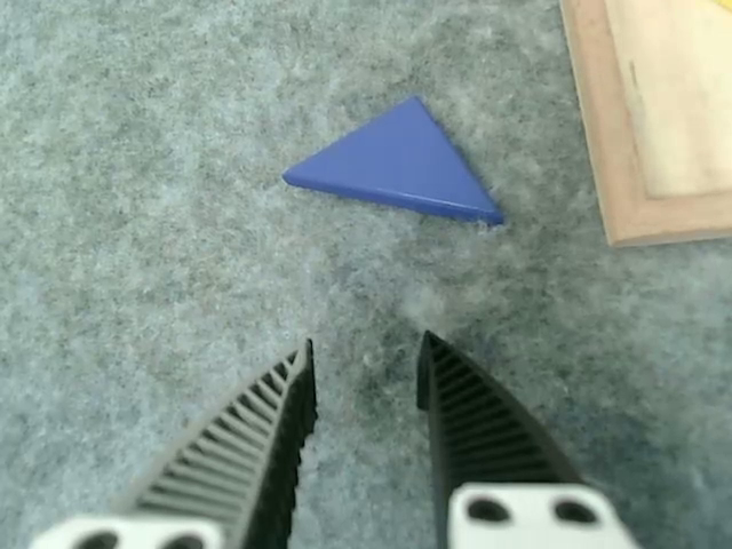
- what depth is the dark blue triangle at column 395, row 166 at
- 16.2 cm.
- Which of the point at column 285, row 81 and the point at column 651, row 508 is the camera farther from?
- The point at column 285, row 81.
- Assess if the point at column 378, row 514 is at a larger distance from the camera than the point at column 284, row 195. True or false?
- False.
- Work out how far the point at column 120, row 452 is from the camera's viewpoint.
- 16.0 cm.
- Determine the distance from the dark blue triangle at column 395, row 166 to the point at column 284, row 195.
- 3.8 cm.
- What's the distance to the point at column 603, row 143 from the camera position?
- 15.0 cm.
